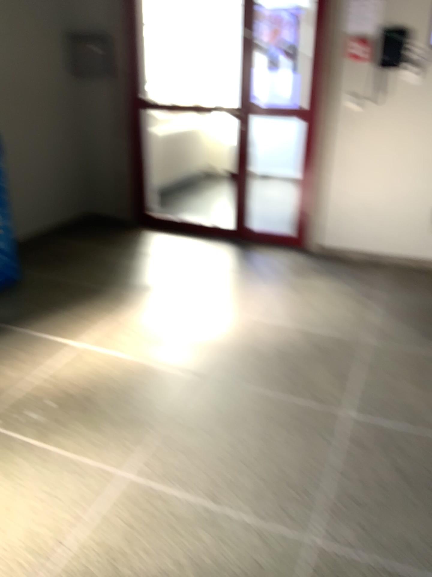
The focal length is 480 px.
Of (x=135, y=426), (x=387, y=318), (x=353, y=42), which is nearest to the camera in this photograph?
(x=135, y=426)

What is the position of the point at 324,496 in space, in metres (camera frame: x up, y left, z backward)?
(-0.73, -0.37, -1.69)

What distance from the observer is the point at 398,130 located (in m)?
3.42

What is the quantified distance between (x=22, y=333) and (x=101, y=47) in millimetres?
2663

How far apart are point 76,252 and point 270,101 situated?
1932 millimetres

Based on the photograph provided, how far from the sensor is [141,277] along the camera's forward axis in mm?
3482

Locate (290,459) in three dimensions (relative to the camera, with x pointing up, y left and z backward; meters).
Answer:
(-0.66, -0.28, -1.85)

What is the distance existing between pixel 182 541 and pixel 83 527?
12.8 inches

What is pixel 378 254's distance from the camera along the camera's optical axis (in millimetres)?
3770

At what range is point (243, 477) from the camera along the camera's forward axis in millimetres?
1761

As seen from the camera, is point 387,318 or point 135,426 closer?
point 135,426

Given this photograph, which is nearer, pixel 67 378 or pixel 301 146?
pixel 67 378

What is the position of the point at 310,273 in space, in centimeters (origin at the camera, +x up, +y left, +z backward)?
(11, -70, -362)

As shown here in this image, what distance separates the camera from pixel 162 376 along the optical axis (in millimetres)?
2354

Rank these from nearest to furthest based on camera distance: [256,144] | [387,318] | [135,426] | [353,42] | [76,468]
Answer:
[76,468], [135,426], [387,318], [353,42], [256,144]

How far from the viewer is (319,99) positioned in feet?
11.6

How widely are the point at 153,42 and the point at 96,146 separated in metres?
1.13

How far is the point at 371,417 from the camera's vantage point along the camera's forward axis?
2.09 meters

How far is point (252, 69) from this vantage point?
12.2 ft

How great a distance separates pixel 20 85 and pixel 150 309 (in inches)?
81.5

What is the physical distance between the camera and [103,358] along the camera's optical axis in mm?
2486

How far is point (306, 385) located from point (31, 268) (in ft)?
7.49

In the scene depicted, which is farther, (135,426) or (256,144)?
(256,144)
